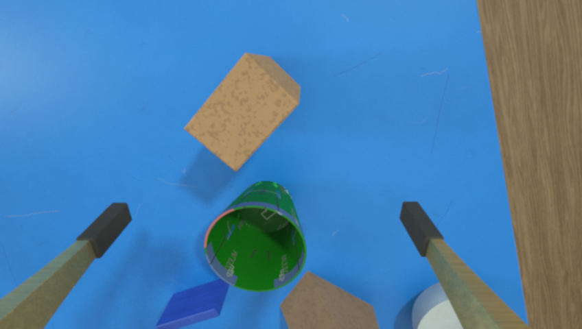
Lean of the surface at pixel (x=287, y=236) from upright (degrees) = 10
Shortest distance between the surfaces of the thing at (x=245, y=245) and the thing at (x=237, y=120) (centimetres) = 2.9
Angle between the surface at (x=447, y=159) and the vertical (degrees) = 90
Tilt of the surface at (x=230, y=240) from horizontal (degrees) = 80
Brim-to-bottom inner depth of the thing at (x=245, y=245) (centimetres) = 4.9
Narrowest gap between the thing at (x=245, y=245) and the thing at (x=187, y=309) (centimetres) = 5.0
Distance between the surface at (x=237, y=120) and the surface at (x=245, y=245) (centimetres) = 11.4
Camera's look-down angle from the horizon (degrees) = 70
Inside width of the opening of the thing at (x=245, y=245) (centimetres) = 5.5
